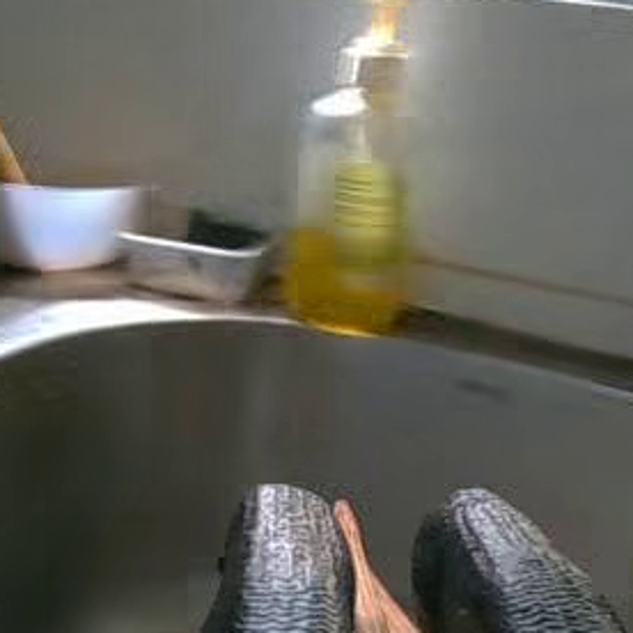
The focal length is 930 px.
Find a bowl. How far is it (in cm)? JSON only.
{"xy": [30, 228], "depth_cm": 52.3}
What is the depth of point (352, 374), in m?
0.52
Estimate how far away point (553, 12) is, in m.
0.49
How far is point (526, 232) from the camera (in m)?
0.53
